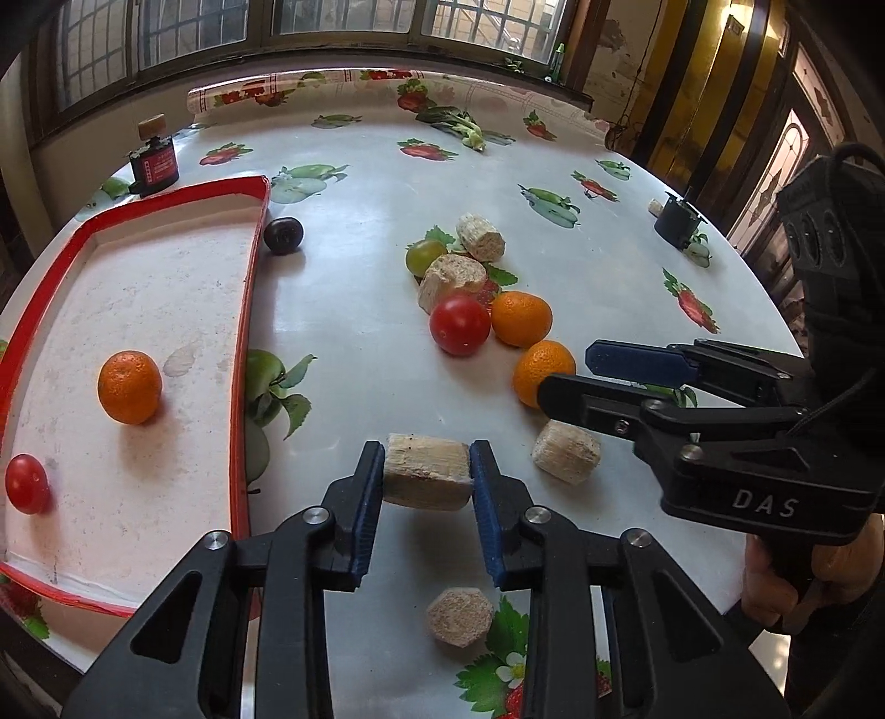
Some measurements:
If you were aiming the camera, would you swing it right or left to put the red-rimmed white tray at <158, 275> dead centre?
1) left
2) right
1) left
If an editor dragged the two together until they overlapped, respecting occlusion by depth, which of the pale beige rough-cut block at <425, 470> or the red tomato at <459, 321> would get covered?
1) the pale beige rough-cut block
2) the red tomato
2) the red tomato
